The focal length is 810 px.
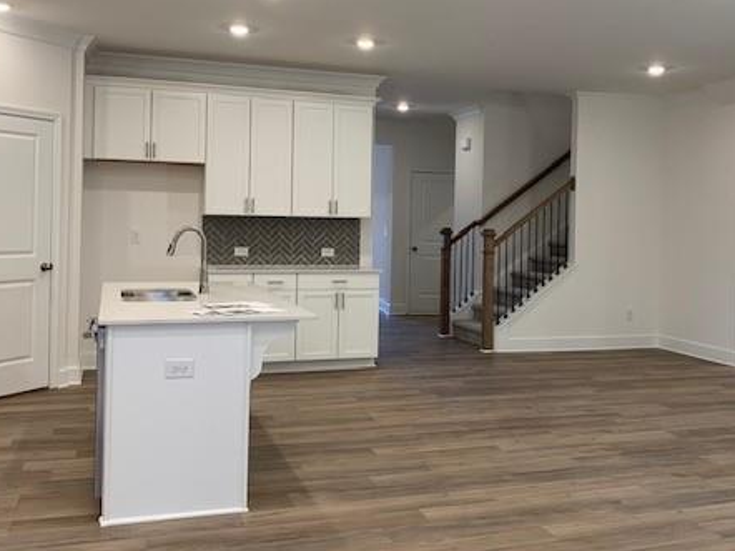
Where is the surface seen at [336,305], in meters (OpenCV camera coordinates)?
(-0.26, 0.26, 7.12)

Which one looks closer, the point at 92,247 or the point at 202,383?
the point at 202,383

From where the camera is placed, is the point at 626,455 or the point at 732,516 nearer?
the point at 732,516

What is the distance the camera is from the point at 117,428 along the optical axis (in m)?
3.54

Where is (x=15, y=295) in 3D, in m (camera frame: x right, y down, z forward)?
(-2.46, 0.13, 5.84)

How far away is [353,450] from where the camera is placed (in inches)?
185

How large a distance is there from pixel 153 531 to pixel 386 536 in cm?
97

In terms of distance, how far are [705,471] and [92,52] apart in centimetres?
548

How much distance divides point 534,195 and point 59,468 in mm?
6404

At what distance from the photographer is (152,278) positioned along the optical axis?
7.07 meters

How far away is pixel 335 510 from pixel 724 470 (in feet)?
7.10

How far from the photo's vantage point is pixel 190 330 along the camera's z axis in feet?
11.8

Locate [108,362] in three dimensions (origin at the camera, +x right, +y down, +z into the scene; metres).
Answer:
(-1.09, 0.36, 3.51)

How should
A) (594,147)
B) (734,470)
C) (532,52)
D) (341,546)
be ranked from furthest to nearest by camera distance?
1. (594,147)
2. (532,52)
3. (734,470)
4. (341,546)

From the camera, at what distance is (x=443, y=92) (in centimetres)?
854

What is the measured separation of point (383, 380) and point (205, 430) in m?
3.20

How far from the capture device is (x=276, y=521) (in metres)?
3.59

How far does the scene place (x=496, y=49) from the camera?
628cm

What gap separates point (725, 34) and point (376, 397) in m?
3.62

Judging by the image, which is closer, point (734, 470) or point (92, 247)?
point (734, 470)

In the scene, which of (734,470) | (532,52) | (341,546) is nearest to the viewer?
(341,546)

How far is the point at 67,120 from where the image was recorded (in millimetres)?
6135

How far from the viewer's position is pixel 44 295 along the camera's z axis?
6.04m
